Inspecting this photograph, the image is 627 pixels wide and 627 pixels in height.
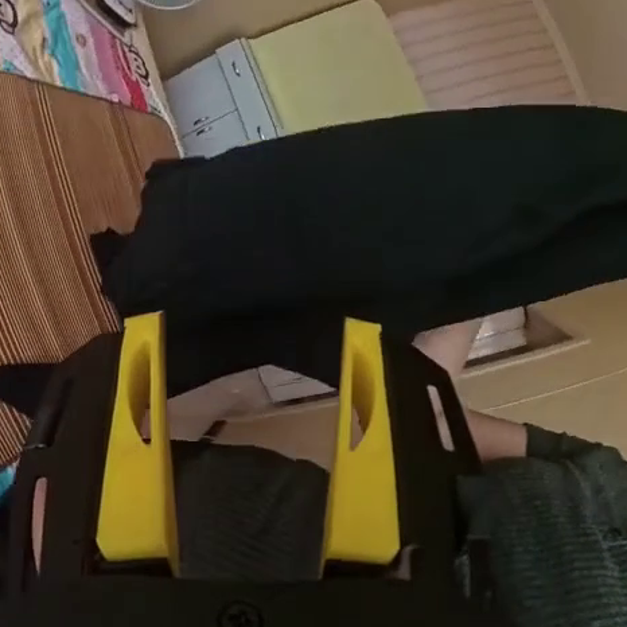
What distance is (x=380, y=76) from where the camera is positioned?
2.117 metres

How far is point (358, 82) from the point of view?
213.6cm

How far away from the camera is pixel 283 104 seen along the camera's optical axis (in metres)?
2.201

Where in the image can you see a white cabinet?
(219, 96)

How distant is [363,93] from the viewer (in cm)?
215.6

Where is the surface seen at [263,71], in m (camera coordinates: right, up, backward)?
(-0.281, 1.560, -2.146)

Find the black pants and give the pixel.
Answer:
[427, 203]

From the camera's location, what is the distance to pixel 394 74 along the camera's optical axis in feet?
6.920

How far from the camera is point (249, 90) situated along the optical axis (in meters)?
2.144

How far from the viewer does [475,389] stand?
6.134 ft

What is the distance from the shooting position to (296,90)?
2.173m
